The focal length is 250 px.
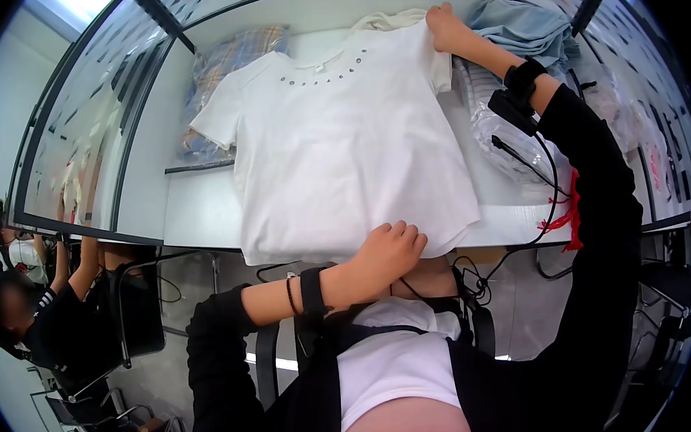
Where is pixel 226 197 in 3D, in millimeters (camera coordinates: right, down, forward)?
(-219, -36, 419)

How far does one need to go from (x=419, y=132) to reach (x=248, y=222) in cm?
30.9

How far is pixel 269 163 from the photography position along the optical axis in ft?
1.26

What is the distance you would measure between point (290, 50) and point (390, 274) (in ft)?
1.57

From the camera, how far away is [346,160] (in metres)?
0.39

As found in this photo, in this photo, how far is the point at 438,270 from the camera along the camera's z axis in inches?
20.66

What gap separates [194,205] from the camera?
421 mm

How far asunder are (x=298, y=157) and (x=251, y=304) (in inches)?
9.53

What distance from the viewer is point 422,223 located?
14.24 inches

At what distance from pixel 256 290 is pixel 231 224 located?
19.5cm

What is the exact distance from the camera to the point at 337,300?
27.0cm

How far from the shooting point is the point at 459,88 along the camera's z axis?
1.132 feet

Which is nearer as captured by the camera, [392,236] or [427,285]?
[392,236]

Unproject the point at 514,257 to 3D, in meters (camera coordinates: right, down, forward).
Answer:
(0.790, 0.183, 0.952)

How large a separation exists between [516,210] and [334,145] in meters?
0.33

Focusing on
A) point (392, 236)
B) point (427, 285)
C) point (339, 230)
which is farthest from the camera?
point (427, 285)

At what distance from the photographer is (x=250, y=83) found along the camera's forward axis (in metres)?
0.41

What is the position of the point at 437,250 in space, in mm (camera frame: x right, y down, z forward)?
(141, 51, 359)

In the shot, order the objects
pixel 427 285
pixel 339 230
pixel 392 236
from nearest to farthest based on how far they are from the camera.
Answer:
pixel 392 236, pixel 339 230, pixel 427 285

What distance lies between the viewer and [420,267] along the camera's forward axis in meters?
0.52

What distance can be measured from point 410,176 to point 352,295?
0.656 feet
